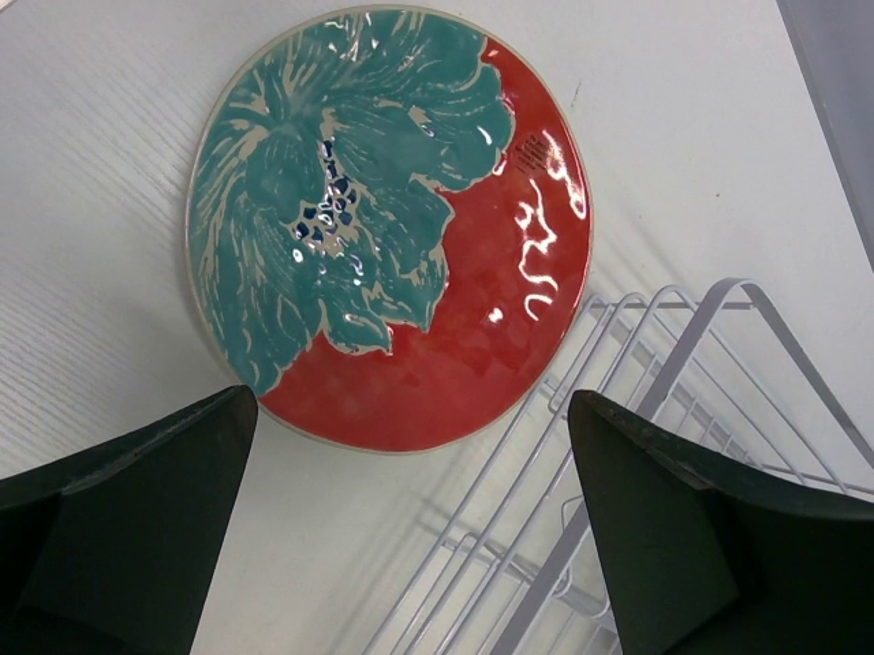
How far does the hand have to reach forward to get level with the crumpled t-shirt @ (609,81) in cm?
I can't spot any crumpled t-shirt.
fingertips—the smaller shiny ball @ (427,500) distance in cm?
I don't see the smaller shiny ball anywhere in the frame.
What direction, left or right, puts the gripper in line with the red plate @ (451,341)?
right
